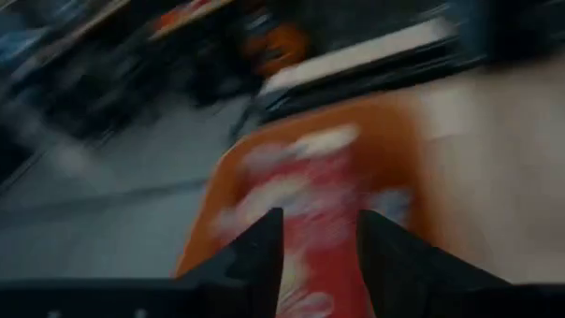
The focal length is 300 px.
side offset the tub located at x=221, y=195: 7 cm left
fingertip plane to the tub located at x=221, y=195: 13 cm
